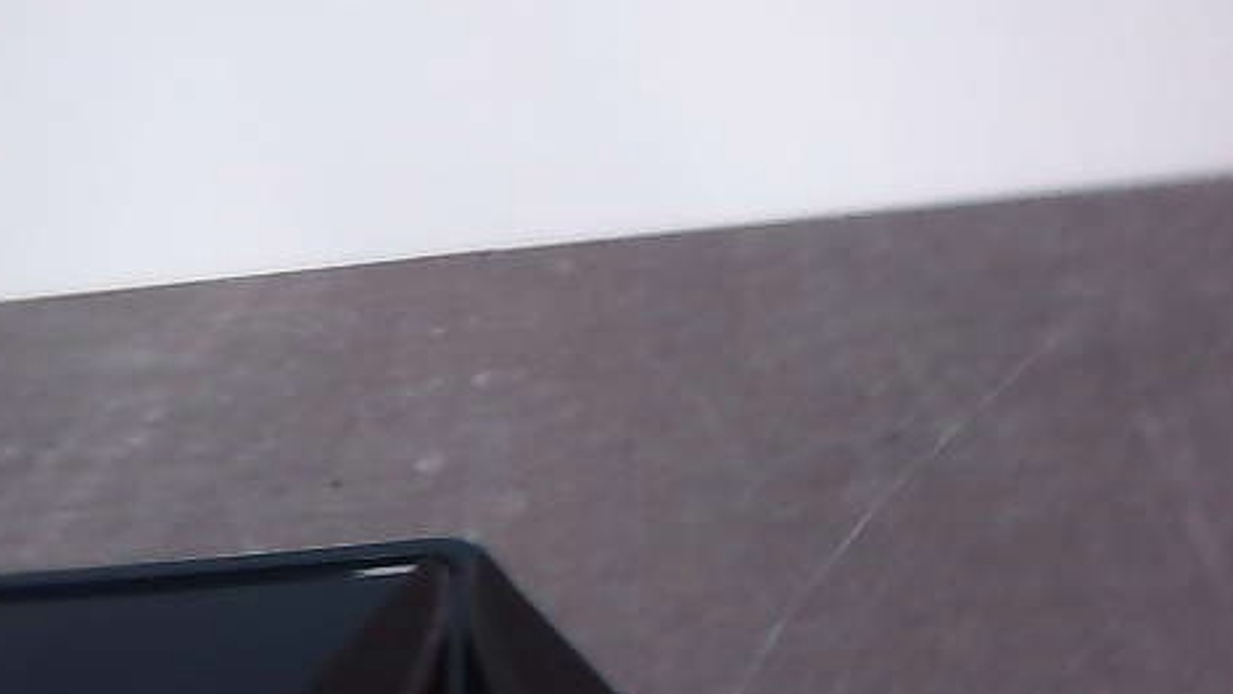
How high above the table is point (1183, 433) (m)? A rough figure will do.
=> About 0.00 meters
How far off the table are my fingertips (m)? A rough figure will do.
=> About 0.17 meters
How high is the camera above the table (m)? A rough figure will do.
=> About 0.24 meters
